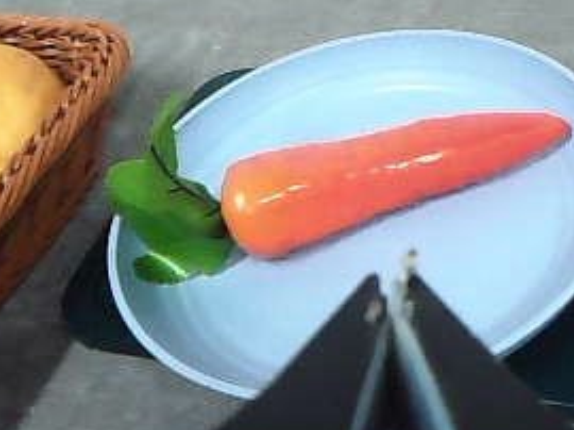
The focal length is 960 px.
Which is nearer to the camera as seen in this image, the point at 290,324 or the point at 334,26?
the point at 290,324

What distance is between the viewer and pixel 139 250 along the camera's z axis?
15.23 inches

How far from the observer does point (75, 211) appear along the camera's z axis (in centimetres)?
45.2

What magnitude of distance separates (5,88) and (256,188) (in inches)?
5.12

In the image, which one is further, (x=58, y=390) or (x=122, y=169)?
(x=58, y=390)

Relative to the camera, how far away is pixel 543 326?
0.986 ft

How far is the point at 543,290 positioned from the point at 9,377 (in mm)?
209

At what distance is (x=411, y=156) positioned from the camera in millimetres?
367

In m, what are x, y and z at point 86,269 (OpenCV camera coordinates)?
(-0.083, 0.022, 0.416)

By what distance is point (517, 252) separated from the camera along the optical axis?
0.35 m

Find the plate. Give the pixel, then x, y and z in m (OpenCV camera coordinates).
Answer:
(545, 245), at (0.095, 0.012, 0.350)

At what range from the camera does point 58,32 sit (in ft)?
1.47

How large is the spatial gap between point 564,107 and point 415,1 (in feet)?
0.49

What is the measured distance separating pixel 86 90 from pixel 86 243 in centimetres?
7.0

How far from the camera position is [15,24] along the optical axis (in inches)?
18.02

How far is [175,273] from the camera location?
385mm

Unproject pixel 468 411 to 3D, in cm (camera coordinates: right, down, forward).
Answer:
(1.7, 1.9, 9.2)

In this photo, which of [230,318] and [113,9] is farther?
[113,9]
